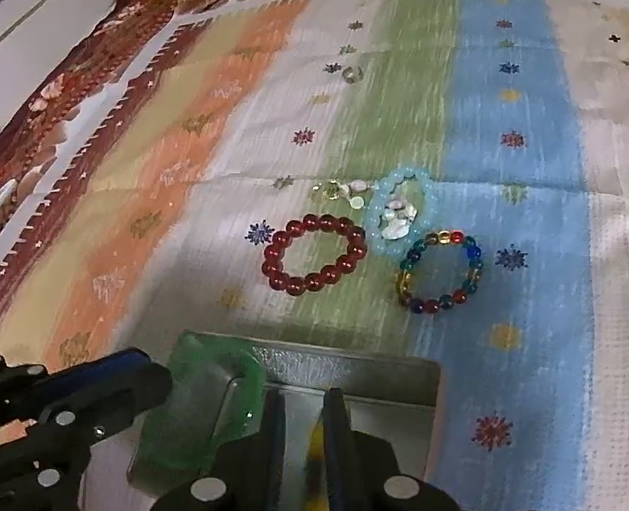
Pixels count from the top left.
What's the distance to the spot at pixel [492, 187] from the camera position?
12.3 in.
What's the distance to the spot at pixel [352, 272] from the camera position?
12.0 in.
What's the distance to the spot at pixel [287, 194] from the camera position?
14.4 in.
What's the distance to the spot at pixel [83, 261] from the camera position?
15.5 in.
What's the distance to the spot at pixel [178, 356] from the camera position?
8.9 in.
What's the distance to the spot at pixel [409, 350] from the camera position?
10.3 in.
